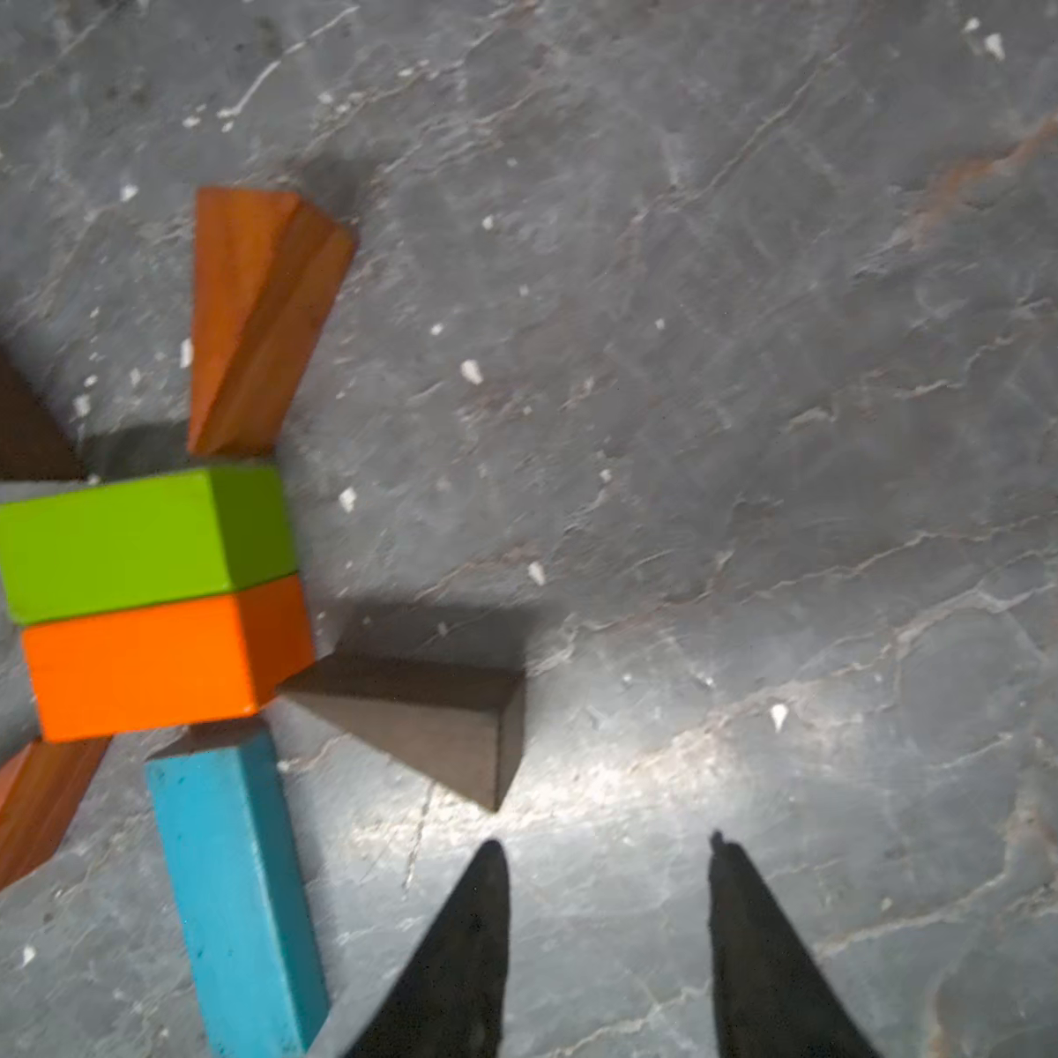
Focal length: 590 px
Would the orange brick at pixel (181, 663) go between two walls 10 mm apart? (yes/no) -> No
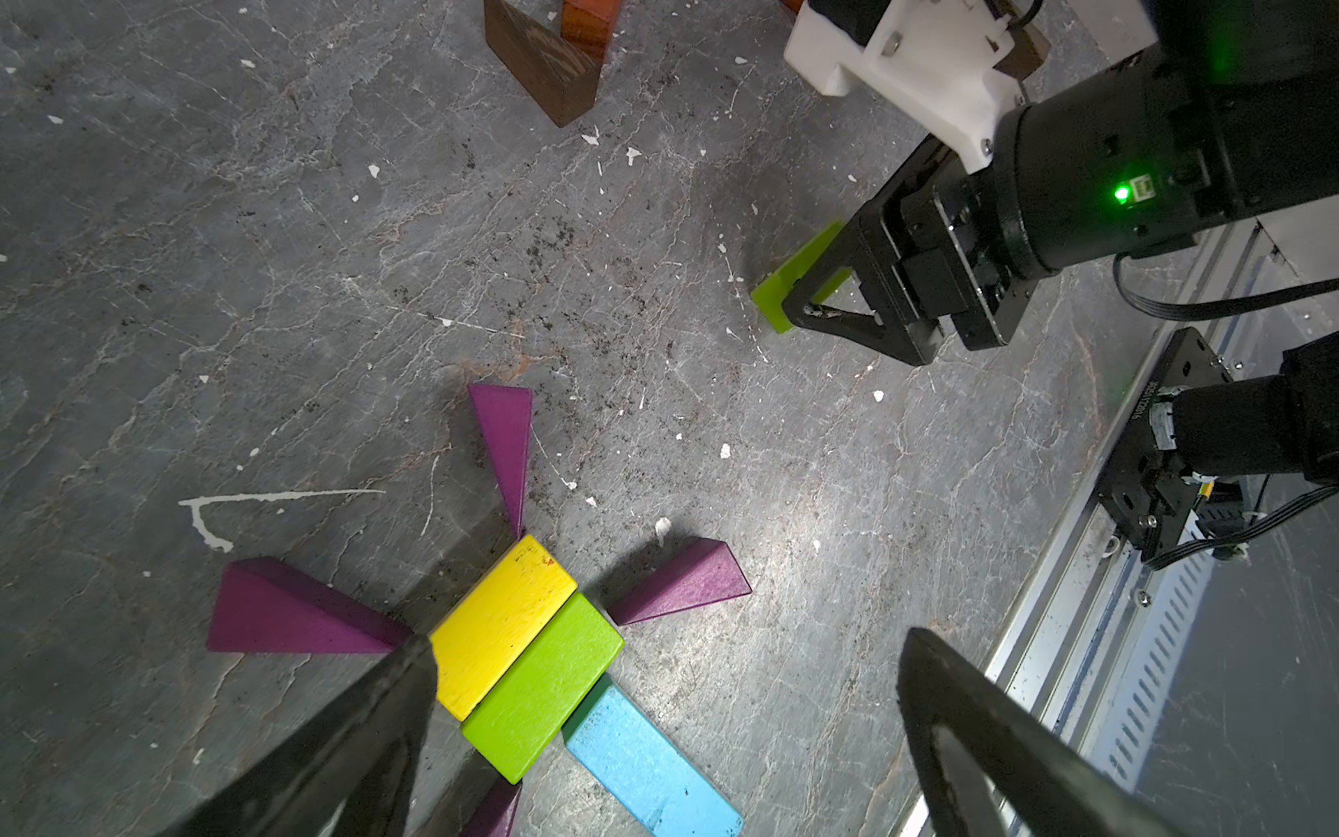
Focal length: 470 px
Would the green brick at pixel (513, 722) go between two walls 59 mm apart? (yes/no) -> Yes
